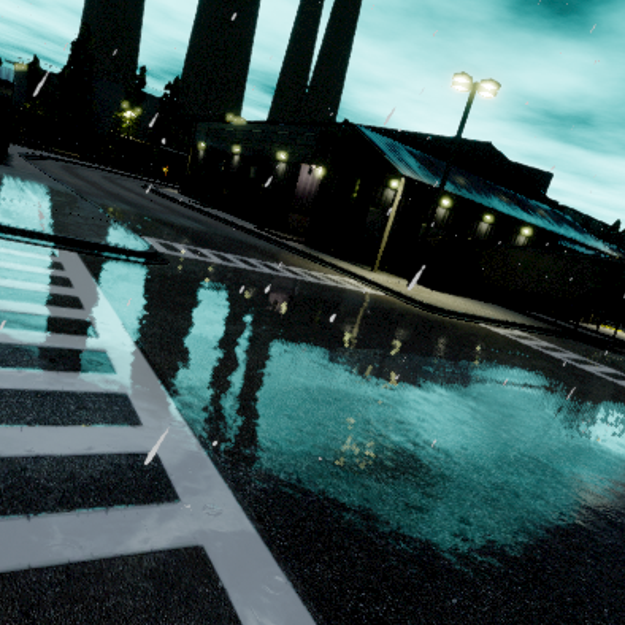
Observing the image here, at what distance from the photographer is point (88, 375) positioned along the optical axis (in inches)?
249

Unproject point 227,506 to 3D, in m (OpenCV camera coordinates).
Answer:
(-0.76, 1.76, 4.42)

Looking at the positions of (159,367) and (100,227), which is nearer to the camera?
(159,367)

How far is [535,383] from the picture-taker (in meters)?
13.4

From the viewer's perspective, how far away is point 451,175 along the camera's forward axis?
34.4 metres

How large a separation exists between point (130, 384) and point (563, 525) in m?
5.57

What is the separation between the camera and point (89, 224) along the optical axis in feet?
55.5

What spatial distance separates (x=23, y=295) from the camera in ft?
28.5

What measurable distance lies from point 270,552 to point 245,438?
6.38ft

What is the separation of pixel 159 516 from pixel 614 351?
28735 millimetres

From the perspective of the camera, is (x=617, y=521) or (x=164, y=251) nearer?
(x=617, y=521)

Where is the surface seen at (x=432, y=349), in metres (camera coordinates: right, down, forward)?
(3.28, 1.07, 13.88)

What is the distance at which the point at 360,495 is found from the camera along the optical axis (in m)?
5.25

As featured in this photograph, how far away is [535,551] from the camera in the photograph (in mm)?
5100

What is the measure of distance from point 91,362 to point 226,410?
196cm

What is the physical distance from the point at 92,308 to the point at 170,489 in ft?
18.3

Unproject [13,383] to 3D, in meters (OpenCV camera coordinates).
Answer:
(-3.33, 0.80, 5.60)

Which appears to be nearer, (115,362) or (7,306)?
(115,362)

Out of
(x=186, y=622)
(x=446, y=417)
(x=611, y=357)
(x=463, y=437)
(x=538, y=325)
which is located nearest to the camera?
(x=186, y=622)

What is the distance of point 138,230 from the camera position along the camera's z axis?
20.8 metres

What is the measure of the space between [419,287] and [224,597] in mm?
25627

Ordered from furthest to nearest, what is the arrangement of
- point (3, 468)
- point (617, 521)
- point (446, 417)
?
point (446, 417) → point (617, 521) → point (3, 468)

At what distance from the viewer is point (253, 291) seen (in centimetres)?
1498
